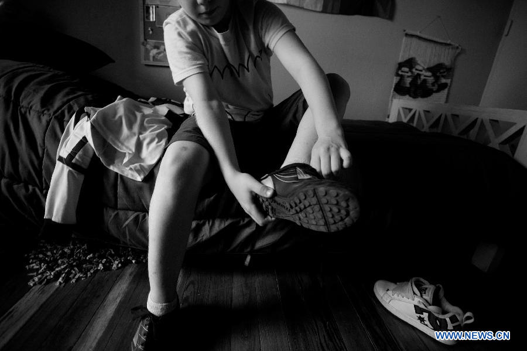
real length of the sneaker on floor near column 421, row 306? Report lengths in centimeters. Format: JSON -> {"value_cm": 22.2}
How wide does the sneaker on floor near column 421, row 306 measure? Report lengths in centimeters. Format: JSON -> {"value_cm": 9.7}
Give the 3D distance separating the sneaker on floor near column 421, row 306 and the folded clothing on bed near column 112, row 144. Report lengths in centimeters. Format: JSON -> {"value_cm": 73.4}
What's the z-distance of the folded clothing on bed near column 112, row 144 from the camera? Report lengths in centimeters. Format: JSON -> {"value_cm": 65.0}
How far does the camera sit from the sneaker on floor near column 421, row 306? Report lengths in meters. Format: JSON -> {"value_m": 0.656}
